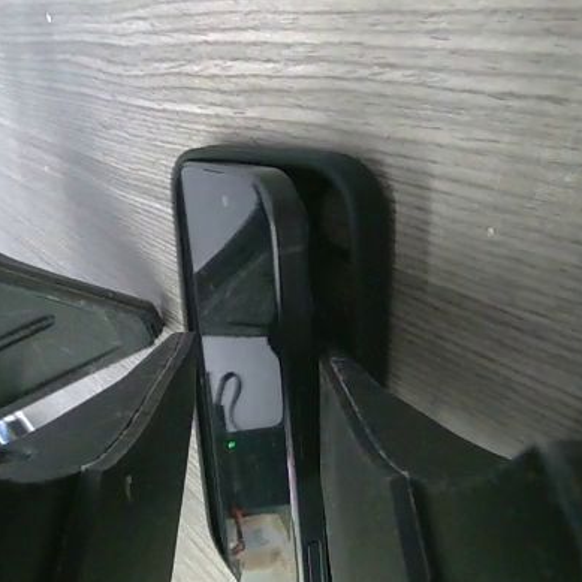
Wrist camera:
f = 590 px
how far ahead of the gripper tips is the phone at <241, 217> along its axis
2.2 cm
